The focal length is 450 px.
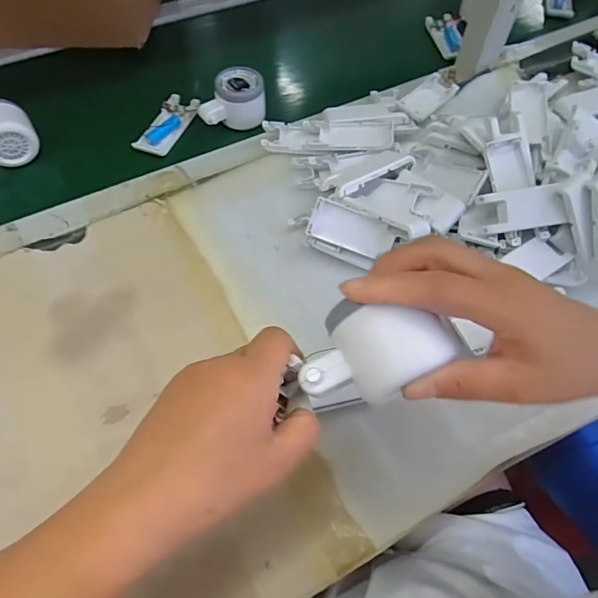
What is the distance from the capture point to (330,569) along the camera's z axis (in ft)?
1.101

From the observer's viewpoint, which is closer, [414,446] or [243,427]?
[243,427]

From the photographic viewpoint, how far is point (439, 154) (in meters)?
0.521

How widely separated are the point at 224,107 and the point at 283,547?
1.564 feet

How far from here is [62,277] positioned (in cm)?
45.6

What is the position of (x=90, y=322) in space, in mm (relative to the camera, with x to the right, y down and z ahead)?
(-200, 22, 433)

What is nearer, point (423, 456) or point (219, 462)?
point (219, 462)

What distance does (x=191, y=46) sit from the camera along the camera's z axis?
0.857m

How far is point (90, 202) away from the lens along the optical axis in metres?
0.501

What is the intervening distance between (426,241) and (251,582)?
274 millimetres

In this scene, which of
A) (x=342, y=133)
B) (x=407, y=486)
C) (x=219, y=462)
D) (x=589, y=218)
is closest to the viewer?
(x=219, y=462)

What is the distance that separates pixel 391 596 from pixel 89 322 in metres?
0.358

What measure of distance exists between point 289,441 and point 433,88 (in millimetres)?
540

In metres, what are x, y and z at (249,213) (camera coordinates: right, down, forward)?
(-0.053, -0.093, 0.487)

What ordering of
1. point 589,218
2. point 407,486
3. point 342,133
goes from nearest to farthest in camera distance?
point 407,486
point 589,218
point 342,133

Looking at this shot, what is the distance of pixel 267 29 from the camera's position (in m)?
1.109

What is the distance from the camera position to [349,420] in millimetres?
376

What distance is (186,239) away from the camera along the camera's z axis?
18.66 inches

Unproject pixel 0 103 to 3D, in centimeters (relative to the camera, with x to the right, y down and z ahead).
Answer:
(-33.4, -21.9, 50.1)

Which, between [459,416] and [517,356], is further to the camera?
[459,416]

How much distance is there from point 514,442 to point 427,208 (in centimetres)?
23.5

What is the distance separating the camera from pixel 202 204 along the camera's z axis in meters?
0.490

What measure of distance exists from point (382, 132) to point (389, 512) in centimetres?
39.5
